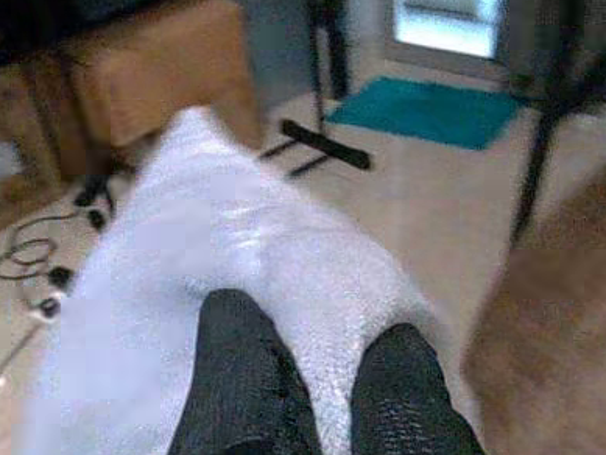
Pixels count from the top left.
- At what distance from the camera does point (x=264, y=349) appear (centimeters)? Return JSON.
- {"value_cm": 7.0}
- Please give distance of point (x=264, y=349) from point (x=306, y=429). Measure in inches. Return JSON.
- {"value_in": 0.4}
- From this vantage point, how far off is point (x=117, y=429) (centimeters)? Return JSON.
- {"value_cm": 11.0}
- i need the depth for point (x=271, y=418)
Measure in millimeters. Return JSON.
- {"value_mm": 61}
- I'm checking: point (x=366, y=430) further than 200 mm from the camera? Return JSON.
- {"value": false}
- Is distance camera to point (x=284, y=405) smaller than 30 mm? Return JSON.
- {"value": false}
